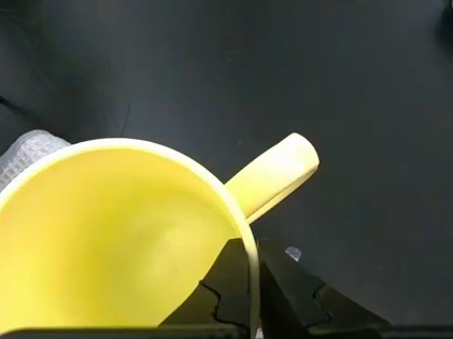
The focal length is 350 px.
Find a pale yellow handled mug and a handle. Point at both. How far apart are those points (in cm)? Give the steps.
Pale yellow handled mug: at (108, 226), depth ~ 13.5 cm
Handle: at (273, 175), depth ~ 10.6 cm
Gap across the image ~ 6.2 cm
Depth gap = 13.5 - 10.6 = 2.9 cm
Distance = sqrt(gap across the image**2 + depth gap**2) = sqrt(6.2**2 + 2.9**2) = 6.8 cm
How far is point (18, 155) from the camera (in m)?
0.290
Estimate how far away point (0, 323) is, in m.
0.103
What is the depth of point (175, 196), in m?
0.134
